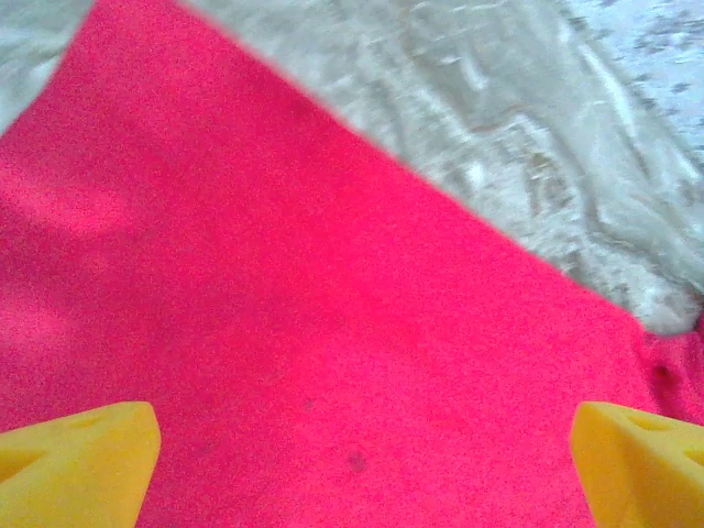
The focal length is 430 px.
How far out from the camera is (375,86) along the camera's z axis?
9.63 inches

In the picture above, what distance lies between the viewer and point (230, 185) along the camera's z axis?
0.20m

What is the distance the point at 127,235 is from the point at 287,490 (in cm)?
13.6

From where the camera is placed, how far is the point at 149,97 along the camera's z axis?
0.19 metres

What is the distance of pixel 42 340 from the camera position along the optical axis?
0.532 feet

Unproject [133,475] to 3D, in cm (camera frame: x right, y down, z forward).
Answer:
(-4.5, 4.2, 8.5)

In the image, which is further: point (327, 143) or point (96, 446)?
point (327, 143)

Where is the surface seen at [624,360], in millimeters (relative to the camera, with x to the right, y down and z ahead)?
(208, 74, 333)

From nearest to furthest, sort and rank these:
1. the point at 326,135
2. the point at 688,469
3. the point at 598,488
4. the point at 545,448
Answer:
the point at 688,469, the point at 598,488, the point at 326,135, the point at 545,448

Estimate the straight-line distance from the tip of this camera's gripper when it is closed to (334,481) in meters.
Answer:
0.14

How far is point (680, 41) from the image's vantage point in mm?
351

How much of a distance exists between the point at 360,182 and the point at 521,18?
0.19m

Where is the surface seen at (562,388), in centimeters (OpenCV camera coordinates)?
(14.4, 8.7, 30.2)

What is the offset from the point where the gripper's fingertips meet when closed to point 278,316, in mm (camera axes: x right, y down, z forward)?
(-39, -10, 114)

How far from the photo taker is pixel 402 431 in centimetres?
23.6

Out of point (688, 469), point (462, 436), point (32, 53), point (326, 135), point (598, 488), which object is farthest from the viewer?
point (462, 436)

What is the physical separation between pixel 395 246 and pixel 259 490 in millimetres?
139

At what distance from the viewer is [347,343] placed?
0.730 ft

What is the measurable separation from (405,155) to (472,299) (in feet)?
0.32

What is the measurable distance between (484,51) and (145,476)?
0.998ft

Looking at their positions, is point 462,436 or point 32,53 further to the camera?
point 462,436

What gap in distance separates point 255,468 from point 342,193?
14.0 cm

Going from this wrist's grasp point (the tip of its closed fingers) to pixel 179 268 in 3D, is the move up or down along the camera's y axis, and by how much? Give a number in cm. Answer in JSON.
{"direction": "up", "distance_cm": 3.3}

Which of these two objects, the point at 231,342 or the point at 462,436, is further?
the point at 462,436

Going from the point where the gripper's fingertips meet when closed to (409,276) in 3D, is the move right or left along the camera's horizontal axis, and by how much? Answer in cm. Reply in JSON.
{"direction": "right", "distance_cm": 2.8}

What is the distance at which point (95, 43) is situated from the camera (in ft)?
0.58

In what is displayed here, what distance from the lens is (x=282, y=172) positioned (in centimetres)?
21.3
